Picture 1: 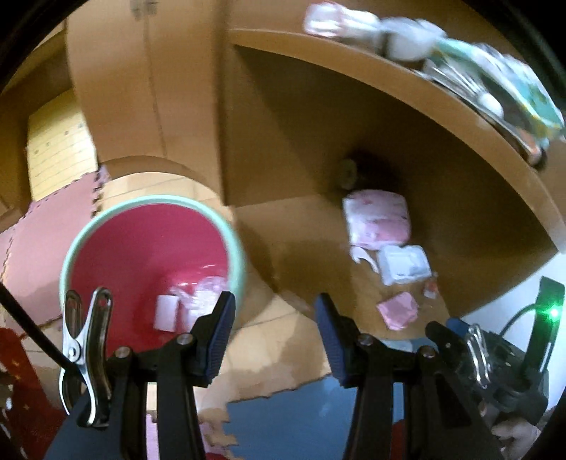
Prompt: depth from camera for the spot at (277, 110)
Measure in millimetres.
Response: approximately 246 millimeters

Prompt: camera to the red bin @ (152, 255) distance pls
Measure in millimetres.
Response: approximately 320 millimeters

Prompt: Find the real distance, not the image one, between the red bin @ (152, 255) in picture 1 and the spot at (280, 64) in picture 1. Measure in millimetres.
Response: approximately 334 millimeters

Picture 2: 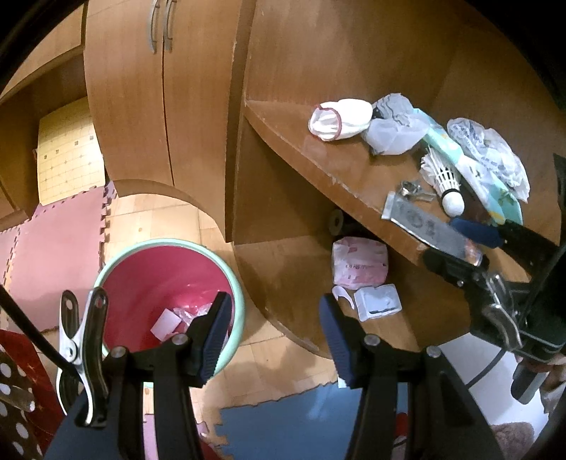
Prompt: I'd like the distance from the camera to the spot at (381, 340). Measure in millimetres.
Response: approximately 72 millimeters

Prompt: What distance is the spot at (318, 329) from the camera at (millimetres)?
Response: approximately 413 millimeters

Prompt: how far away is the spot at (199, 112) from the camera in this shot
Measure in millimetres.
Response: approximately 334 millimeters

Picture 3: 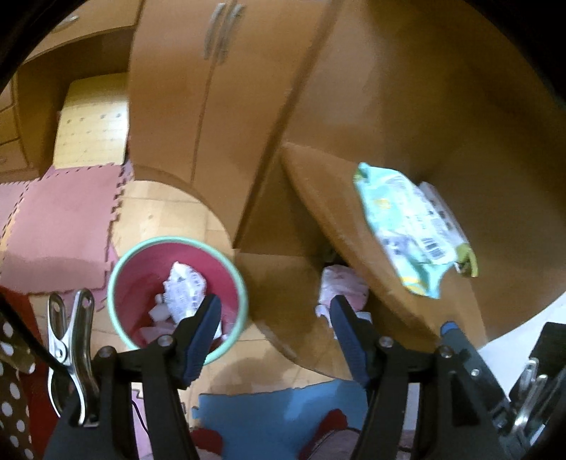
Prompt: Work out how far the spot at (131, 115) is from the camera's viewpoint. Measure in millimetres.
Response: approximately 494 millimeters

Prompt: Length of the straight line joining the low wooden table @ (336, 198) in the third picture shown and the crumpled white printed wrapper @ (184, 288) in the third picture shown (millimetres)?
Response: approximately 352 millimeters

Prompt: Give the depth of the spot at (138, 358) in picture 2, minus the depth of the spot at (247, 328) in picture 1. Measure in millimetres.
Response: -354 millimeters

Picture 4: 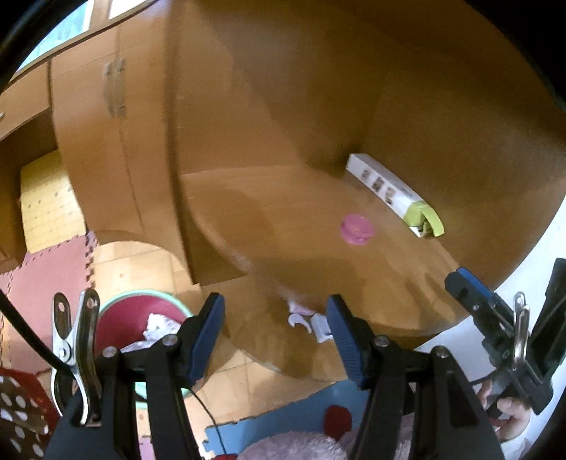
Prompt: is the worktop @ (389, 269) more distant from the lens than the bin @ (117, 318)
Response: nope

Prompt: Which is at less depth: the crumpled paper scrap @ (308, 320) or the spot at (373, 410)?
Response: the spot at (373, 410)

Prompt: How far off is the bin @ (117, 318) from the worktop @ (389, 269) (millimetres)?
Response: approximately 524 millimeters

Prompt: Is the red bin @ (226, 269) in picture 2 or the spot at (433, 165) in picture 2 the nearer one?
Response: the spot at (433, 165) in picture 2

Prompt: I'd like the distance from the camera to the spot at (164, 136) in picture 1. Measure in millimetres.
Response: approximately 426 millimeters

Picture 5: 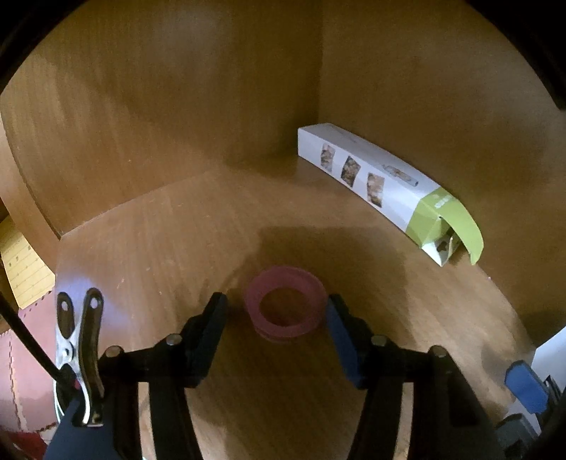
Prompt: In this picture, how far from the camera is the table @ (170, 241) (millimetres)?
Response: approximately 164 millimeters

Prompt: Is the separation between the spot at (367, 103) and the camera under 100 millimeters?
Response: nope

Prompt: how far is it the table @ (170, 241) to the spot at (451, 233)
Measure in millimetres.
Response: approximately 241 millimeters

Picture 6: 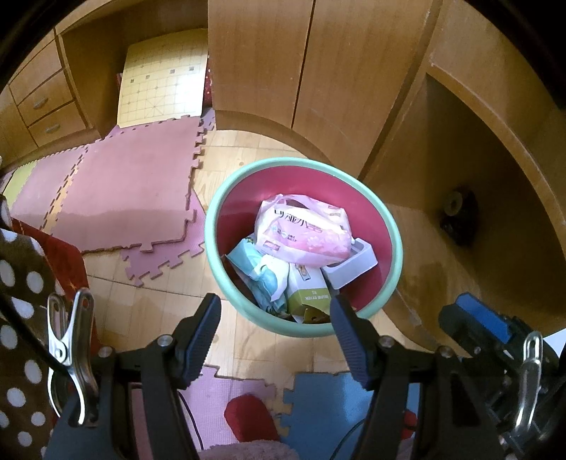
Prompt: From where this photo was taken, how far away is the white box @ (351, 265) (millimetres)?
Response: approximately 276 millimeters

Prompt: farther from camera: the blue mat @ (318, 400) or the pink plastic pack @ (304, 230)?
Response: the blue mat

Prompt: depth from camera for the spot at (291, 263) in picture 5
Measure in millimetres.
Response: approximately 152 millimeters

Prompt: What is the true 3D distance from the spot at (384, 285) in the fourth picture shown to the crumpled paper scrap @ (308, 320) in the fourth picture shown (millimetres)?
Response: approximately 338 millimeters

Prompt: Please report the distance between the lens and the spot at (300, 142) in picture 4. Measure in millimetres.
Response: approximately 361 millimeters

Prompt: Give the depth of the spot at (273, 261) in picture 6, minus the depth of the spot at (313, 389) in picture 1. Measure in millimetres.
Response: -66 millimeters

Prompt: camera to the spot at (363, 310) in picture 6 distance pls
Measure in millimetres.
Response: approximately 210 millimeters

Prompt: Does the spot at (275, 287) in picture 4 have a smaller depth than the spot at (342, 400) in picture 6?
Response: yep

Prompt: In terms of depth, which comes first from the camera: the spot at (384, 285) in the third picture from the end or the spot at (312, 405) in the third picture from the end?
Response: the spot at (384, 285) in the third picture from the end

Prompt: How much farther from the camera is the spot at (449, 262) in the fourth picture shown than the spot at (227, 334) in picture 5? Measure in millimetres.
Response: 163 millimeters

